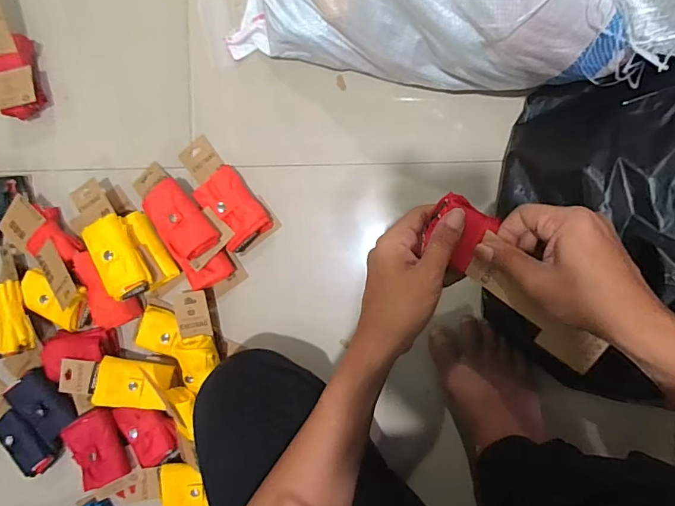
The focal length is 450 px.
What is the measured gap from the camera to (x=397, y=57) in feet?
1.586

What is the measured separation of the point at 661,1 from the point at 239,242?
0.459m

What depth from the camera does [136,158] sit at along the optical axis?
1.979 feet

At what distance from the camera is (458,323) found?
1.810 ft

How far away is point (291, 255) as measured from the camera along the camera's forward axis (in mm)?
594

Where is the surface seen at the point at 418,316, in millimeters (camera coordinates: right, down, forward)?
(68, 53, 377)

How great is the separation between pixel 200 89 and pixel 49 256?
29.5 centimetres

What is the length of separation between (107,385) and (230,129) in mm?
369

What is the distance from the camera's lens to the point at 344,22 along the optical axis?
45.8 cm

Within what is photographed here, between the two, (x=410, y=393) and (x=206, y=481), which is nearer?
(x=206, y=481)

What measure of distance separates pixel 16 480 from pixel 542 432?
28.71 inches

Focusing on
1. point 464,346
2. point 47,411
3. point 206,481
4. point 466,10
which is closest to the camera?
point 466,10

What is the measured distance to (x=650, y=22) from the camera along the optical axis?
0.345m

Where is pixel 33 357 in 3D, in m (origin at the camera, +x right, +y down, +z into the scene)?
(-0.446, 0.154, 0.640)

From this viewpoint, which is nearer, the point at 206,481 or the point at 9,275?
the point at 206,481

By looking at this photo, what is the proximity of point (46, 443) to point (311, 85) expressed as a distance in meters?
0.607

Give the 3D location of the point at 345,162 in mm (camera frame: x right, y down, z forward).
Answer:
(10, -116, 576)

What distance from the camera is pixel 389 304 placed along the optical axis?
0.374 m

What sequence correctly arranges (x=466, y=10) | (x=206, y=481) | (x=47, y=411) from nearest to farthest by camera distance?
(x=466, y=10) → (x=206, y=481) → (x=47, y=411)

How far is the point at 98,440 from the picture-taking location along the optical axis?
564 millimetres

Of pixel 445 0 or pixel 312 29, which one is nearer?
pixel 445 0

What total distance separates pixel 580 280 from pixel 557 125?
211 mm

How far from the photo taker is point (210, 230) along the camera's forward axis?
0.547 m
